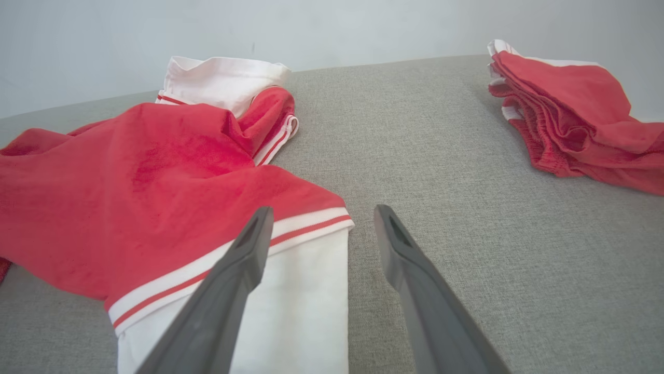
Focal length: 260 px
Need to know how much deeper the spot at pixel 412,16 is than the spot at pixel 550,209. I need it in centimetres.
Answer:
28.9 cm.
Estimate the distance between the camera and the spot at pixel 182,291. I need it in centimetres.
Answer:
14.3 cm.
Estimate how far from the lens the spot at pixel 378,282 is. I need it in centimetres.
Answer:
16.0 cm.
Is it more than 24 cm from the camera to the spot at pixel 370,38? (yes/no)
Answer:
Yes.
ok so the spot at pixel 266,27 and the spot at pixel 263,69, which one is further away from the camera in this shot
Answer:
The spot at pixel 266,27.
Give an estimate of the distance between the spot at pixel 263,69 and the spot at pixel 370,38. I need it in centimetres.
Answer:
33.8 cm.
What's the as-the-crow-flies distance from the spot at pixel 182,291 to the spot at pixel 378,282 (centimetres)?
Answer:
11.7 cm.
